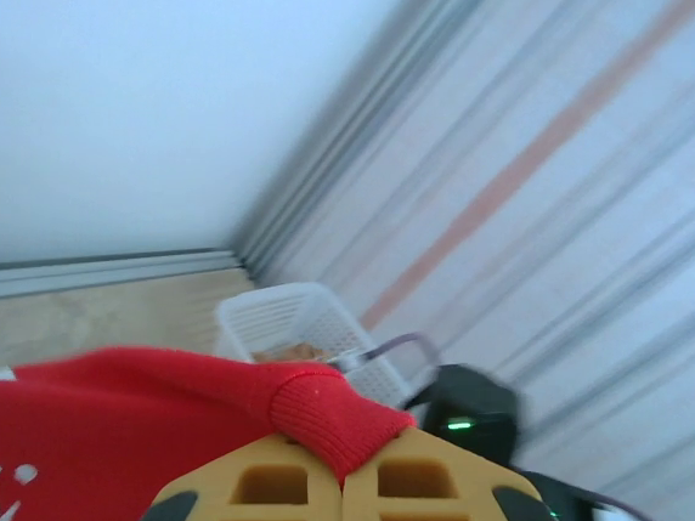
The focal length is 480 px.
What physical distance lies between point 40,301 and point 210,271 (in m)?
0.303

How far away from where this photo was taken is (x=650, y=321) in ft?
2.052

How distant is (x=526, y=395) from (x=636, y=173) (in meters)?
0.346

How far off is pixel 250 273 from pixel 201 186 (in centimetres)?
22.1

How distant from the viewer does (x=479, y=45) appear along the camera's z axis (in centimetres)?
70.6

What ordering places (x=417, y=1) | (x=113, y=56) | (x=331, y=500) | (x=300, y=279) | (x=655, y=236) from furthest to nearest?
(x=300, y=279)
(x=417, y=1)
(x=655, y=236)
(x=113, y=56)
(x=331, y=500)

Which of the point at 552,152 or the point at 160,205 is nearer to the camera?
the point at 552,152

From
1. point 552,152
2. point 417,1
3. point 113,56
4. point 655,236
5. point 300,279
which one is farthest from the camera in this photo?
point 300,279

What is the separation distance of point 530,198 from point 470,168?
0.100 m

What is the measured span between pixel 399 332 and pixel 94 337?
0.465 metres

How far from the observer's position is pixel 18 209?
0.582 metres

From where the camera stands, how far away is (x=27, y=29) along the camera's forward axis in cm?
43.6

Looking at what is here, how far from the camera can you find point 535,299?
0.696 m

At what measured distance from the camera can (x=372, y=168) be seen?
81.0 centimetres

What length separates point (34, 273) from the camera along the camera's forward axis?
1.962 feet

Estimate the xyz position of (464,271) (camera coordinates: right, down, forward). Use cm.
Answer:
(18.3, 1.7, 74.5)

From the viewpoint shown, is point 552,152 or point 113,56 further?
point 552,152

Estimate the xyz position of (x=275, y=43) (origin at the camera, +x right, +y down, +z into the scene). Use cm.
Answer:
(-10.0, -30.1, 65.0)

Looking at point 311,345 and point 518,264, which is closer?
point 518,264

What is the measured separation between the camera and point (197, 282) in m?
0.781

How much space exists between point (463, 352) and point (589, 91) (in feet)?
1.367

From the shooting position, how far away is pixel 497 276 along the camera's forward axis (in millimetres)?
721

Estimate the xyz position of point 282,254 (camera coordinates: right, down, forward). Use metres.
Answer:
(-0.126, -0.012, 0.917)
